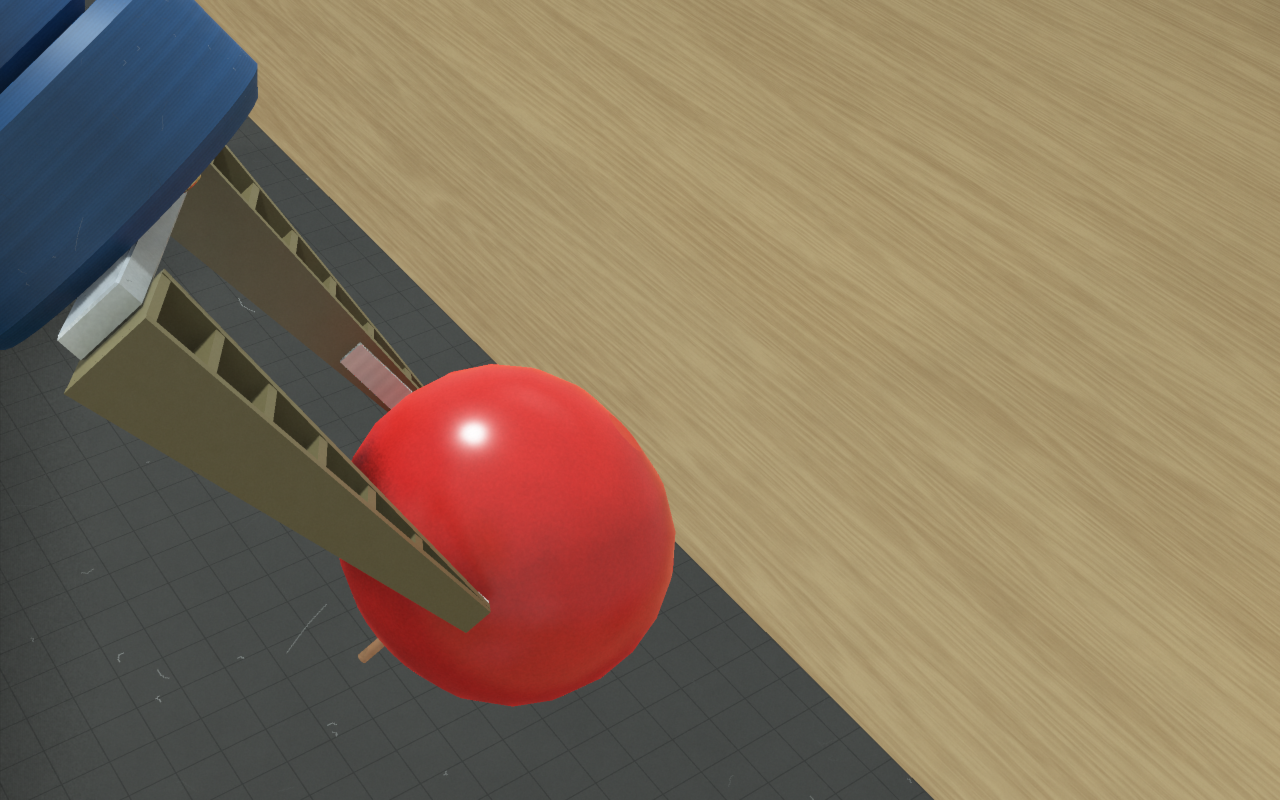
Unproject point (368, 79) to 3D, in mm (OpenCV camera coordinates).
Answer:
(-472, -558, 2726)

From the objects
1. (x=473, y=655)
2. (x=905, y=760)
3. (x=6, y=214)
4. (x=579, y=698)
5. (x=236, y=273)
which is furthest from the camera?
(x=905, y=760)

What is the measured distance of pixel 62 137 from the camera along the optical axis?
0.269 metres

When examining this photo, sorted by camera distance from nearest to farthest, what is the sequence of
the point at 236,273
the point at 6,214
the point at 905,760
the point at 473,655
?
the point at 6,214, the point at 473,655, the point at 236,273, the point at 905,760

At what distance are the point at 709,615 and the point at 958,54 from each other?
98.94 inches

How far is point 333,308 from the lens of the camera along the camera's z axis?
36.7 centimetres

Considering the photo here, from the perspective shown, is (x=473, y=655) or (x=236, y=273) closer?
(x=473, y=655)

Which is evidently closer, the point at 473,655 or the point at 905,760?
the point at 473,655

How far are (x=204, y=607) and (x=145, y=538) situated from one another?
0.146ft

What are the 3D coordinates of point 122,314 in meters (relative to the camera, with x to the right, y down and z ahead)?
(-0.087, -0.014, 0.264)

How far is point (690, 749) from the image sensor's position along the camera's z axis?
535 mm

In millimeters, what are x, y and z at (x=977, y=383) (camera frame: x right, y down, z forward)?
(469, -23, 2177)

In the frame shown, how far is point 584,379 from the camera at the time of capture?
2.136 meters

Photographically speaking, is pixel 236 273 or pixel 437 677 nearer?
pixel 437 677

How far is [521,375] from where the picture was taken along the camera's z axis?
0.342 meters

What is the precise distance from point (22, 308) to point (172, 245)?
479 millimetres

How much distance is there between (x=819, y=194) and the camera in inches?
99.42

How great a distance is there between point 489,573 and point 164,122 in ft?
0.351

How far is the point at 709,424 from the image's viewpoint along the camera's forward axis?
207.9 centimetres

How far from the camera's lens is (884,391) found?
2152mm

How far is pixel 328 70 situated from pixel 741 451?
1168mm

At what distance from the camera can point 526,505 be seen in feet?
1.040

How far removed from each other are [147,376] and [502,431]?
0.084 metres
